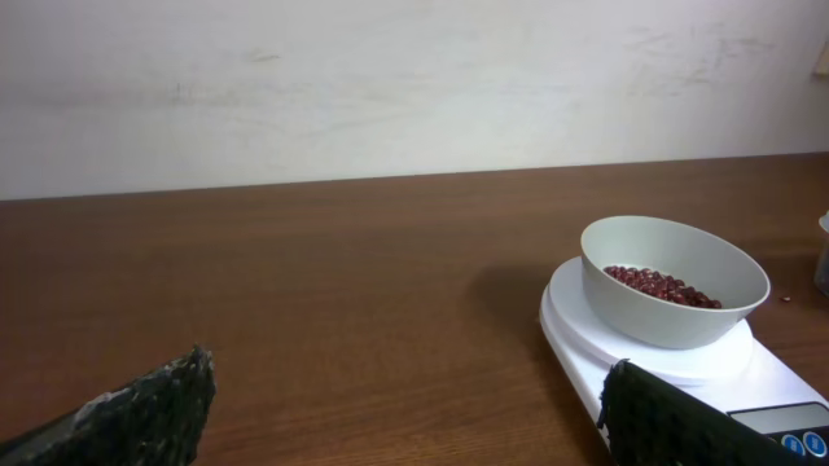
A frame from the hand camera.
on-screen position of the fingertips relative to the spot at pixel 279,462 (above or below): Above
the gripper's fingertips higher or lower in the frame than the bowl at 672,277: Lower
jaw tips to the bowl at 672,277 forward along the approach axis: 9 inches
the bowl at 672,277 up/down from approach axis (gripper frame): 4 inches down
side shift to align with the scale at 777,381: 10 inches right
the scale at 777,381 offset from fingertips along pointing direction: 6 inches
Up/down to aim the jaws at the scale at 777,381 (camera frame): Down
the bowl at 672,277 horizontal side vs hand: Right
